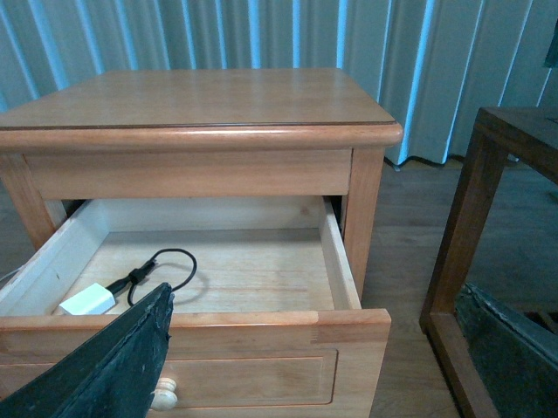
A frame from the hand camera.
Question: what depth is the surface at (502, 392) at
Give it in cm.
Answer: It's 8.2 centimeters away.

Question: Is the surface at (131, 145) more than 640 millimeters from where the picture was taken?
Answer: no

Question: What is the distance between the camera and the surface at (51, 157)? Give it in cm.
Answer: 39.2 centimeters.

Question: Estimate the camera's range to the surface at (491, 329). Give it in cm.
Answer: Its depth is about 8.6 centimeters.

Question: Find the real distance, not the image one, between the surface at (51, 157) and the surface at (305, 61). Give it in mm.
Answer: About 1136 millimeters apart.

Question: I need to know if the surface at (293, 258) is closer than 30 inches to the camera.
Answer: yes

